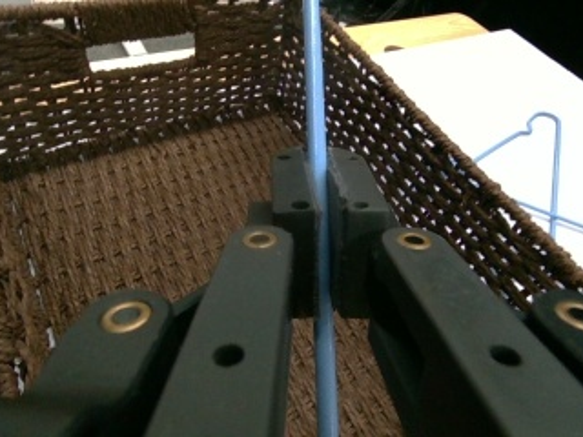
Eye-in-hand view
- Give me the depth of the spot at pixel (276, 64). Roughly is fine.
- It's roughly 37 cm from the lens.
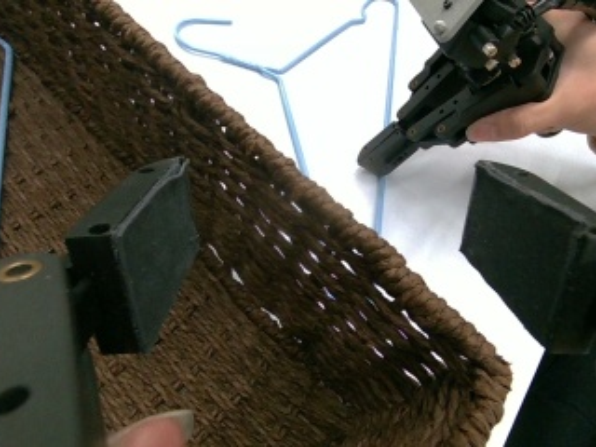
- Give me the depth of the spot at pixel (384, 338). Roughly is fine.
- It's roughly 15 cm from the lens.
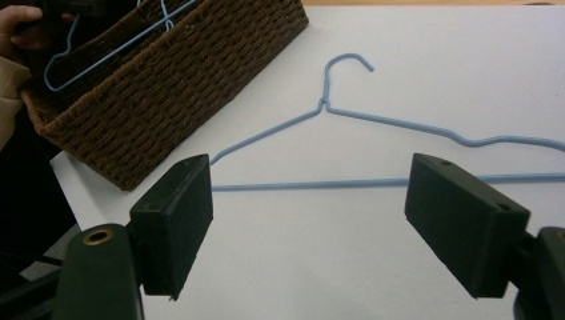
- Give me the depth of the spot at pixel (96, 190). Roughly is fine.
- It's roughly 40 cm from the lens.
